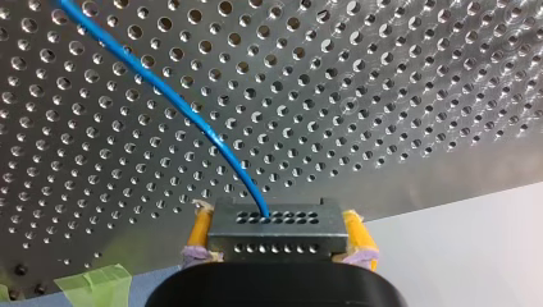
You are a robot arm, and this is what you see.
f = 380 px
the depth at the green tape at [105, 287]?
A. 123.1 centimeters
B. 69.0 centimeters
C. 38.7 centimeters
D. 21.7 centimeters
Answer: C. 38.7 centimeters
